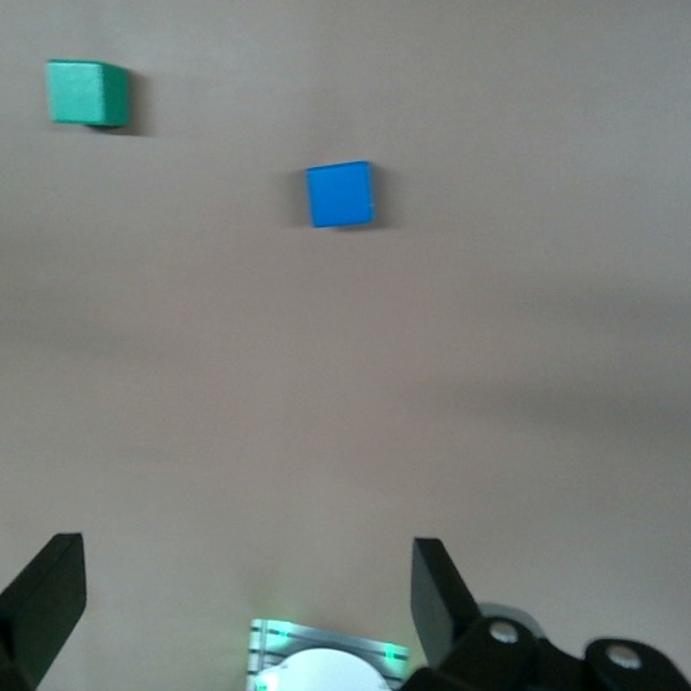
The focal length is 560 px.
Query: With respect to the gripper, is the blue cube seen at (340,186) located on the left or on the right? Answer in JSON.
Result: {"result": "right"}
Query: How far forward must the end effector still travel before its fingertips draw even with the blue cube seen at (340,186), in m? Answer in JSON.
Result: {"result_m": 0.316}
